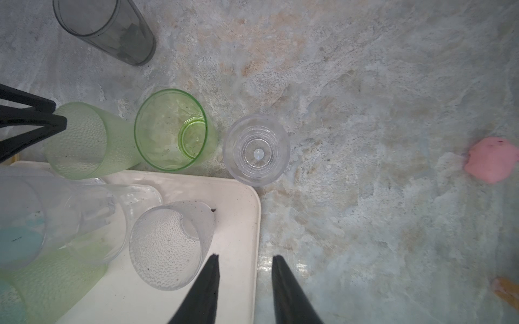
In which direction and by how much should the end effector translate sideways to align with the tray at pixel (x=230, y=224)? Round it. left by 0.02 m
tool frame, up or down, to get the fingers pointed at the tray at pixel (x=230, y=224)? down
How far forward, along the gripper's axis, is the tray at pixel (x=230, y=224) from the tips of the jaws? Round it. roughly 0.12 m
